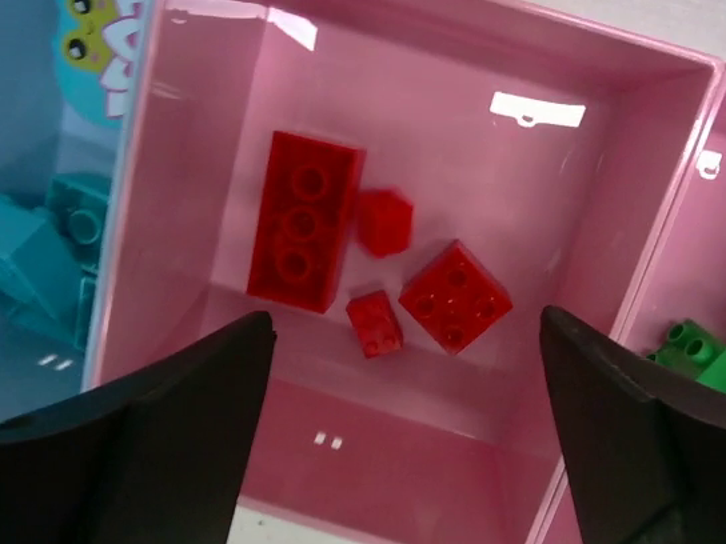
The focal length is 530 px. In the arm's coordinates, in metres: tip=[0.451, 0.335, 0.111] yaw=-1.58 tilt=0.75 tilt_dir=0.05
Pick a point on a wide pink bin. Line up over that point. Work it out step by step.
Wide pink bin: at (419, 451)
Spot straight below the gripper: (418, 284)
Offset right in the picture ~ -0.001 m
Offset up in the picture ~ -0.069 m
Picture right, in the arm's axes = (cos(yaw), sin(yaw)) = (cos(-1.58), sin(-1.58)) = (-0.009, -1.000)
Picture up, in the arm's axes = (-sin(yaw), cos(yaw)) = (1.000, -0.009)
Move = offset right * picture right + offset up * picture up = -0.001 * (-0.009, -1.000) + (-0.069) * (1.000, -0.009) = (-0.069, 0.002) m
Target = tip + move = (0.451, 0.335) + (-0.069, 0.002) = (0.382, 0.337) m
Distance to move = sqrt((-0.069)**2 + 0.002**2) = 0.069 m
Lined up before moving (within 0.02 m)? 0.069 >= 0.02, so no
